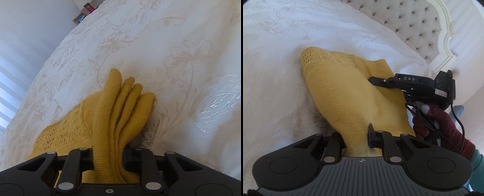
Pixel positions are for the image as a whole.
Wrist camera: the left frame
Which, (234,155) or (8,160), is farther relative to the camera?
(8,160)

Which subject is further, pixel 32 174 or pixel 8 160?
pixel 8 160

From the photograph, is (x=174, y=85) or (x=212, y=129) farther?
(x=174, y=85)

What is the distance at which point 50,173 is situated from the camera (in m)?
0.07

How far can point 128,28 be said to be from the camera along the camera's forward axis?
0.28 meters

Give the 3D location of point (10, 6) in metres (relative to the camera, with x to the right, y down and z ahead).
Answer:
(-1.135, -1.014, 1.025)

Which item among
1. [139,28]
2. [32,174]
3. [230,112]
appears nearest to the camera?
[32,174]

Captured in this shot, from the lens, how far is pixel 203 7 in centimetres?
17.1

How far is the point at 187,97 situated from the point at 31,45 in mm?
1574

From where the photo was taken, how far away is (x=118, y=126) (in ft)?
0.37

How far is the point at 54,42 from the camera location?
1390 millimetres

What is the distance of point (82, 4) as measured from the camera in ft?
4.16

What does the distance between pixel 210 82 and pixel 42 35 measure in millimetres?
1614

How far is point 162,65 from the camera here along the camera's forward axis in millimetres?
173

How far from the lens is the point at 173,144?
0.362 feet

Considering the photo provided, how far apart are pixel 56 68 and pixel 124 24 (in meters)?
0.33

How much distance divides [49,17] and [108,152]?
1.70 metres

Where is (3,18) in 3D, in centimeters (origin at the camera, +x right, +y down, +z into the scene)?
(-118.5, -86.7, 100.9)

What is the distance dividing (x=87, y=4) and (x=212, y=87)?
1.34 metres

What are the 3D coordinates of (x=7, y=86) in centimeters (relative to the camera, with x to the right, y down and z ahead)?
(-110.3, -13.2, 115.5)

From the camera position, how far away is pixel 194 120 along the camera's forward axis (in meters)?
0.11

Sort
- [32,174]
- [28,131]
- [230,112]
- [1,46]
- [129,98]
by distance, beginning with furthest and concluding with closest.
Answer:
[1,46]
[28,131]
[129,98]
[230,112]
[32,174]
